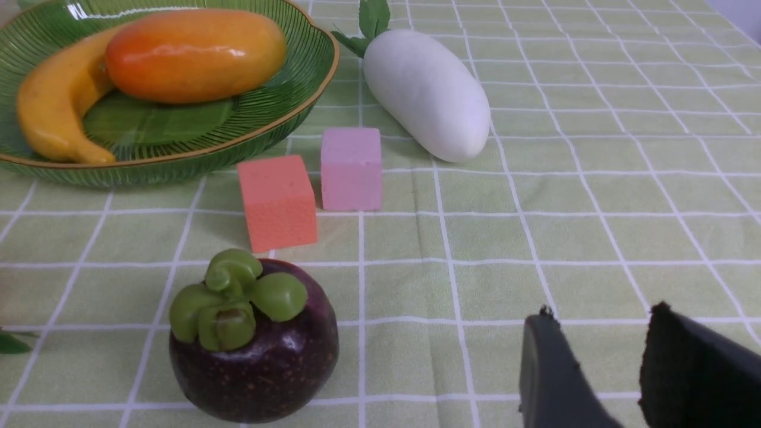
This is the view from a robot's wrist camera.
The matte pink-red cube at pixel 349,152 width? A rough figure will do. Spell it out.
thirty-three millimetres

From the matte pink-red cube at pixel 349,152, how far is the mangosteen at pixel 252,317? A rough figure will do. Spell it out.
one hundred thirty-two millimetres

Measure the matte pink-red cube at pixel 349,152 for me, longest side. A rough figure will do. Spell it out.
forty-seven millimetres

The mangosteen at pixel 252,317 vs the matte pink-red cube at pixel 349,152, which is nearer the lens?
the mangosteen

